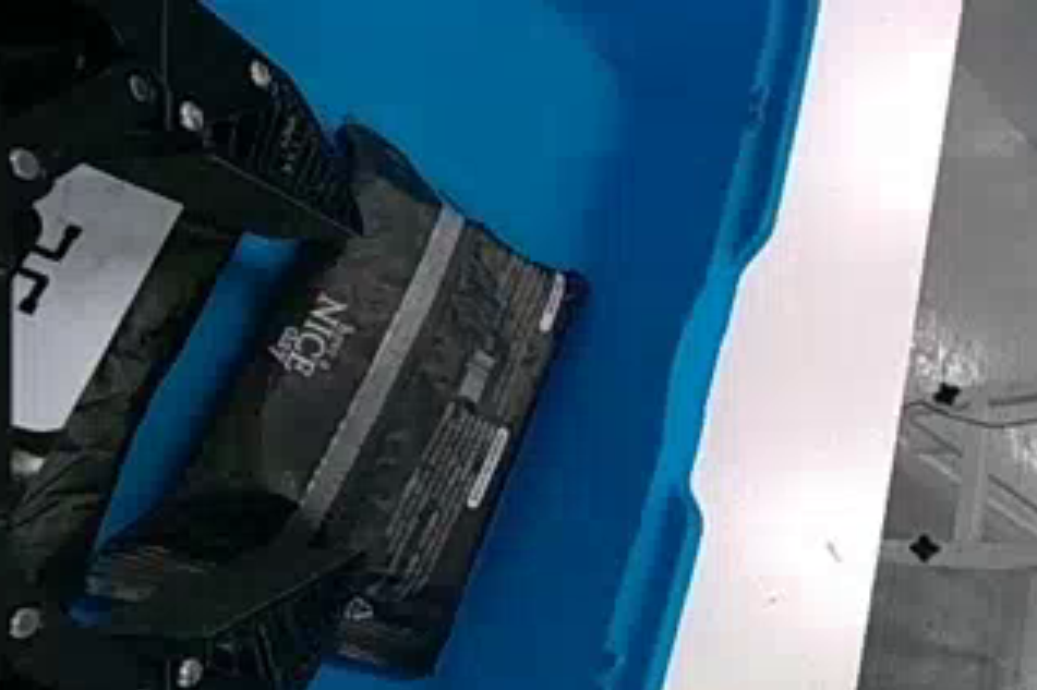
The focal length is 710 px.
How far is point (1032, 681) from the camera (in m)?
1.864
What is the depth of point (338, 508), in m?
0.181
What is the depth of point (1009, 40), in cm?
223.9
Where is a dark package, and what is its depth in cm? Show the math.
Location: (384, 390)
Edge pixels: (261, 349), (504, 464)
Size in the image = sqrt((504 - 261)^2 + (464 - 349)^2) = 269 px
True size ≈ 7.2 cm
Distance = focal length * true size / size in the image = 710 * 7.2 / 269 = 19.0 cm
